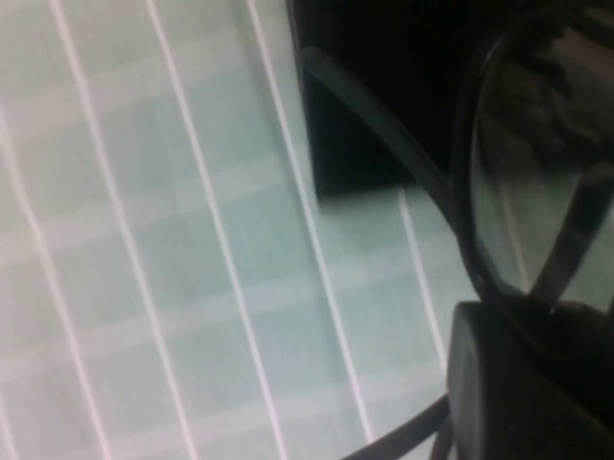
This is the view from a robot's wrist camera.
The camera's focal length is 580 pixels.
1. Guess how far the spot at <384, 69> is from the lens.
approx. 238 millimetres
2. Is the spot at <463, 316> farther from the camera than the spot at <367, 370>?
nope
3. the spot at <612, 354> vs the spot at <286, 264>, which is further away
the spot at <286, 264>
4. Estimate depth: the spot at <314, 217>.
approx. 260 millimetres
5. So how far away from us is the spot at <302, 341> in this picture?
approx. 267 millimetres
